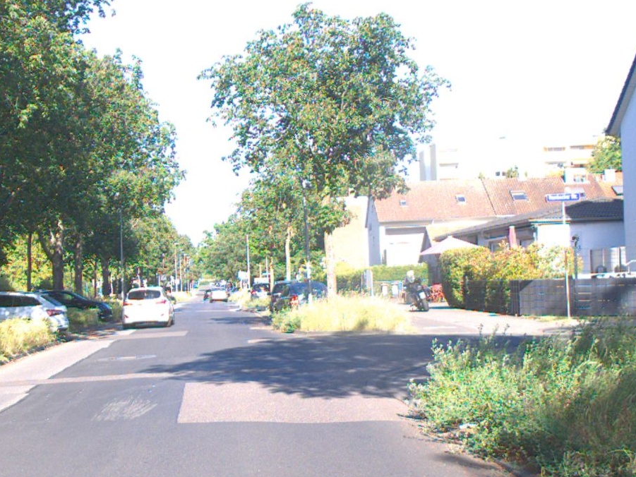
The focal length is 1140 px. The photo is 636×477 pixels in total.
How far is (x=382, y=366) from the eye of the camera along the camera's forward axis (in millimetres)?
20038

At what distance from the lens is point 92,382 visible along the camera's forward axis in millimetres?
18166

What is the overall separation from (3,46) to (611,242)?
34092 millimetres

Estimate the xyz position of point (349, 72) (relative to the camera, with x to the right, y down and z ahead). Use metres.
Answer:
(0.95, -4.76, 34.68)

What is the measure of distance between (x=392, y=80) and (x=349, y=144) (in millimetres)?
2246

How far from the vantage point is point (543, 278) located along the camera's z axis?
34374mm

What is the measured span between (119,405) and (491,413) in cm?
569

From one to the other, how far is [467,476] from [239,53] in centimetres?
2796

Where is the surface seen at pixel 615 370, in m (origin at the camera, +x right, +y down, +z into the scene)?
(2.41, 1.03, 9.45)

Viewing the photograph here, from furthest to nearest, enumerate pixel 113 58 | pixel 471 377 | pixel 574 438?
1. pixel 113 58
2. pixel 471 377
3. pixel 574 438

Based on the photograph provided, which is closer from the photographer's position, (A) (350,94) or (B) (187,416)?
(B) (187,416)

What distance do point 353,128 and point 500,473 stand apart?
81.5 ft

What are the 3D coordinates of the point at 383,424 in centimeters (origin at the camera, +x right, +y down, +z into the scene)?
(70, 188, 1215)

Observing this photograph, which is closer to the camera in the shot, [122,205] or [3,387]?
[3,387]

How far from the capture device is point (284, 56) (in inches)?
1317

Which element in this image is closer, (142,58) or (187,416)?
(187,416)

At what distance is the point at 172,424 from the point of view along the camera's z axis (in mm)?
12428

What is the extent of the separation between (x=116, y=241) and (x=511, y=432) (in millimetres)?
65457

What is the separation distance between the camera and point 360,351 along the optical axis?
2294 cm

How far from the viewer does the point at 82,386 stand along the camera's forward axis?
17.4 m

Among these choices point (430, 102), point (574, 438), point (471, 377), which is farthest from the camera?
point (430, 102)

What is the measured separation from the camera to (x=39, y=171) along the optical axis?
4039 centimetres

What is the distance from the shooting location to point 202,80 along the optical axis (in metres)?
35.6
